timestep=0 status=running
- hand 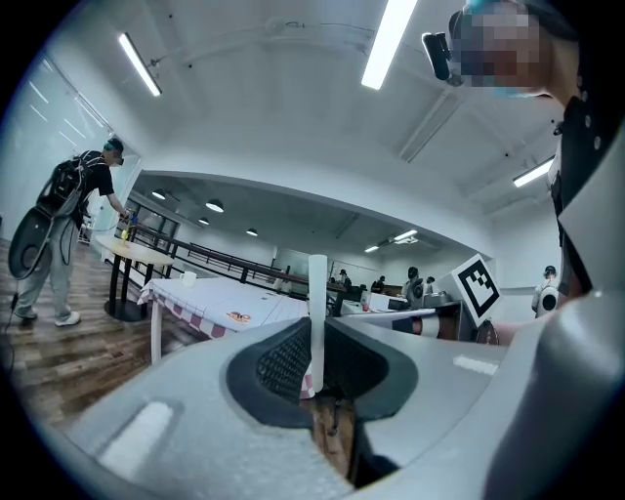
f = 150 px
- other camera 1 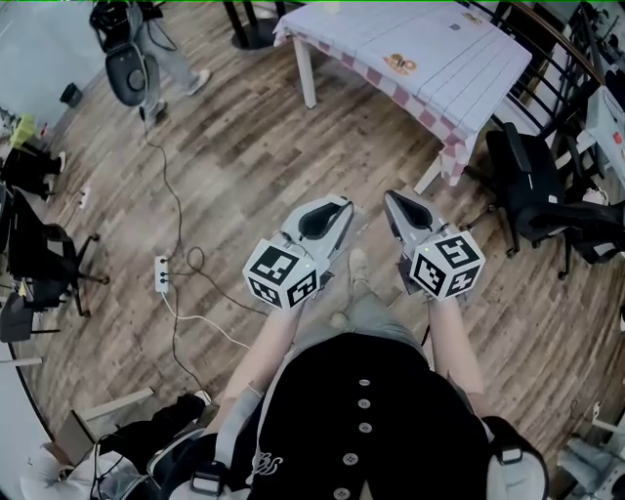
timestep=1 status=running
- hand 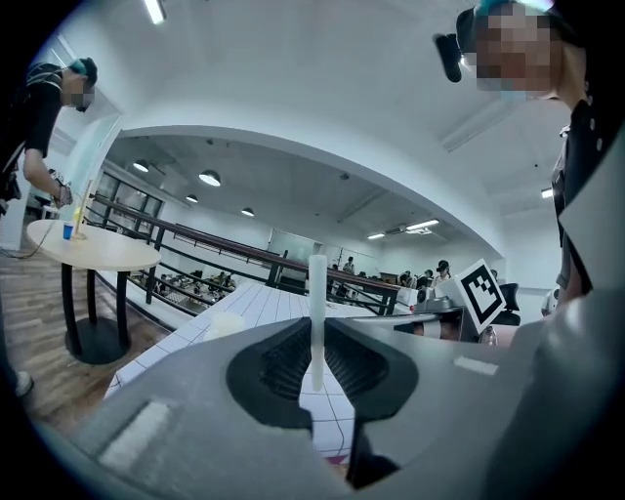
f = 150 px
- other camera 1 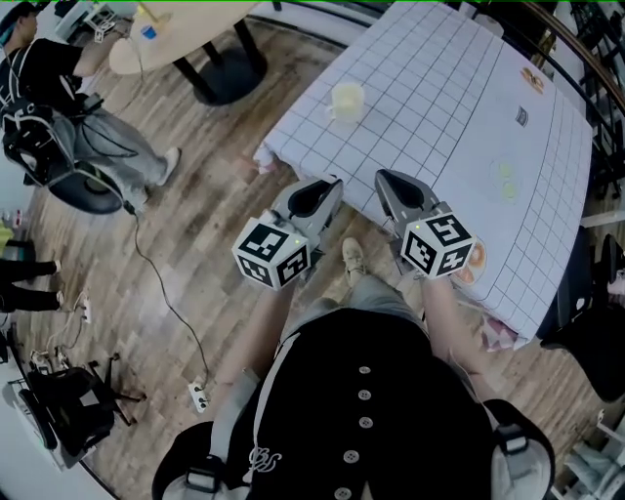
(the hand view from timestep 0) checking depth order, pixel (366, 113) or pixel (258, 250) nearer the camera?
Closer: pixel (366, 113)

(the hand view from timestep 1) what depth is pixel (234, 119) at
That's 1.22 m.

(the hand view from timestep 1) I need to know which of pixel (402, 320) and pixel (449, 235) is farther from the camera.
Pixel (449, 235) is further away.

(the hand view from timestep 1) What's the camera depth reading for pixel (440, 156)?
I'd say 1.72 m.

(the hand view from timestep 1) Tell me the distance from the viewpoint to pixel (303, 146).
That's 1.37 m.

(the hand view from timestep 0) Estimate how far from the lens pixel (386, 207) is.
Roughly 2.06 m.

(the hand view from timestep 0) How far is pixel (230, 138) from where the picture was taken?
I'd estimate 2.11 m.

